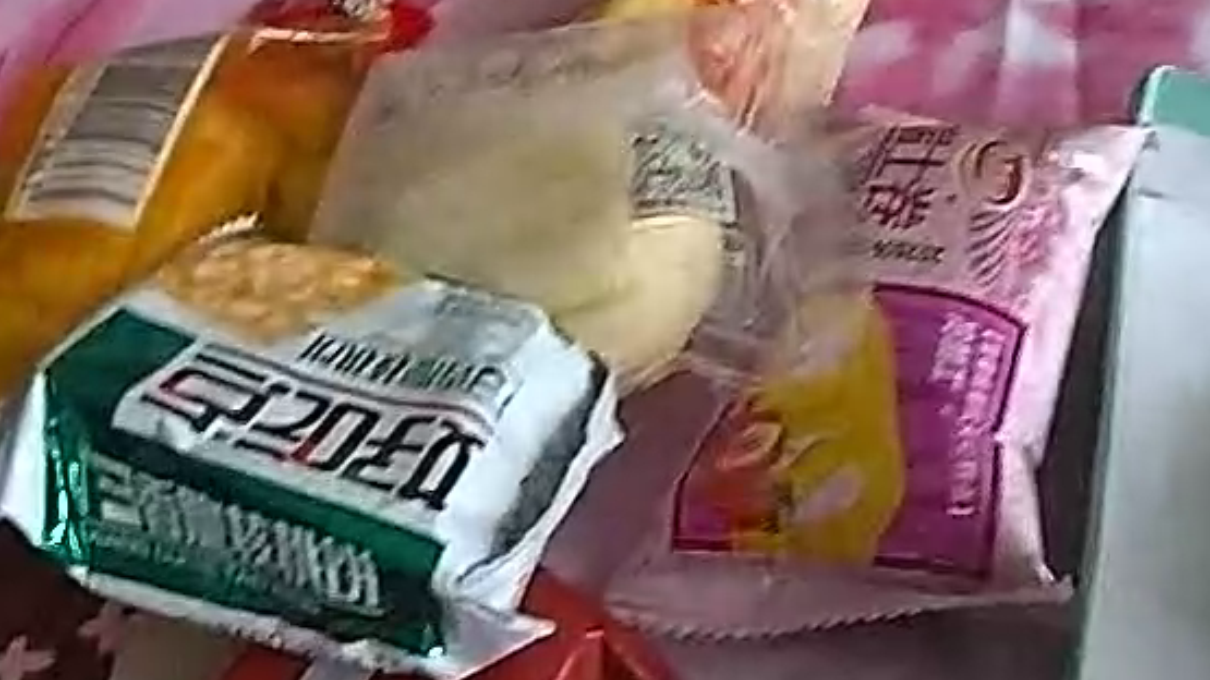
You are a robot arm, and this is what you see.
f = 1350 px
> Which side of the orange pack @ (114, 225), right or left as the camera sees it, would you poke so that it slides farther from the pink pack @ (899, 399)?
right
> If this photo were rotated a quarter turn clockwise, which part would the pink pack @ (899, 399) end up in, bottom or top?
bottom
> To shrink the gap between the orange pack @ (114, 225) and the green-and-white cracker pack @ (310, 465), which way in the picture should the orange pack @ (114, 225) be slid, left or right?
right
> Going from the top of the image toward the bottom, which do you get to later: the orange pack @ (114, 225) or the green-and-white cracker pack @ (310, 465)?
the green-and-white cracker pack
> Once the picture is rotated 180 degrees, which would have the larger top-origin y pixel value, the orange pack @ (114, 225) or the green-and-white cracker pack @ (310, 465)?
the orange pack
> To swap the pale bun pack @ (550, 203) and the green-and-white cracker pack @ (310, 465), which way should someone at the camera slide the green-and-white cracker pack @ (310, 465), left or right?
right
